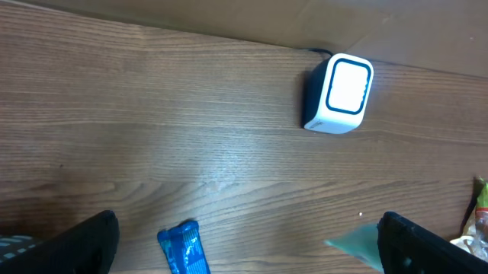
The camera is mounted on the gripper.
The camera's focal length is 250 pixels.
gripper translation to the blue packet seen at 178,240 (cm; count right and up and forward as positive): (-9.5, -21.5, 18.1)
